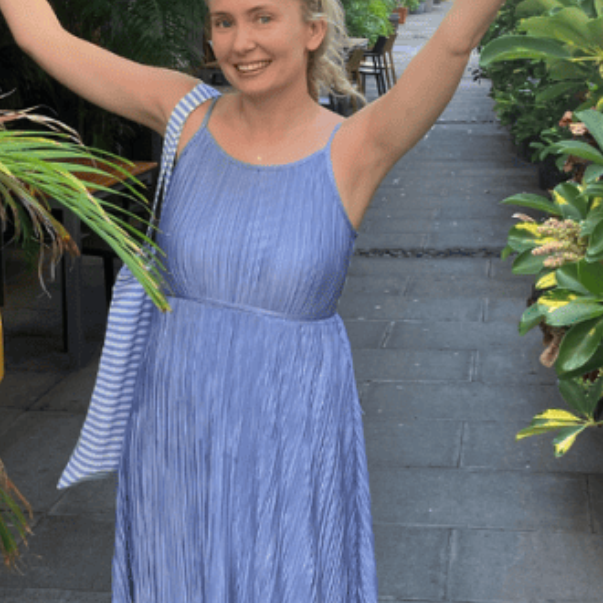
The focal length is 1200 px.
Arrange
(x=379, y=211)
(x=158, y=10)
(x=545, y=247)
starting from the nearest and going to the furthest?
(x=545, y=247)
(x=158, y=10)
(x=379, y=211)

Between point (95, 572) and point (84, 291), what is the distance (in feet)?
10.2

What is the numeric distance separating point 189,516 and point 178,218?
0.53 m

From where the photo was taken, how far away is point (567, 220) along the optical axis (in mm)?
1657

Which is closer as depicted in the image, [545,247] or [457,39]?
[545,247]

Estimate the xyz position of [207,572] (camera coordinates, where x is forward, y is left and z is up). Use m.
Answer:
(2.13, 0.17, -0.48)

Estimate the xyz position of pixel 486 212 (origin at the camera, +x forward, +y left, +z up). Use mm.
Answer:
(8677, -1348, 645)

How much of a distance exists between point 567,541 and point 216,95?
2108mm

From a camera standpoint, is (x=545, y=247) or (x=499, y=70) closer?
(x=545, y=247)

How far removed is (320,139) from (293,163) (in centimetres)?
7

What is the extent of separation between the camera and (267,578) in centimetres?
210

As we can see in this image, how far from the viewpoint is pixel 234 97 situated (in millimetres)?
2214

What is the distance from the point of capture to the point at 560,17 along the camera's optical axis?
147cm

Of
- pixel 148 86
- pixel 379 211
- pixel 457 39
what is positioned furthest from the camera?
pixel 379 211

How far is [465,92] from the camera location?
54.3 ft

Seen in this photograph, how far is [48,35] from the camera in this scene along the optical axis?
7.41 feet

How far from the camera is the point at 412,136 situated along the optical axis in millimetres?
2033

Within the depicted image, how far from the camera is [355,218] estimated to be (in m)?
2.13

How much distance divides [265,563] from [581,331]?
2.61ft

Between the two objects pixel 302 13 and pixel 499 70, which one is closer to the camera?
pixel 302 13

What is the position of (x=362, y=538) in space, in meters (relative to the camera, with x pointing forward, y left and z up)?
(2.26, -0.12, -0.45)

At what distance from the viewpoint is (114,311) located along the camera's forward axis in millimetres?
2208

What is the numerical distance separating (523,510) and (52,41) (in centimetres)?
239
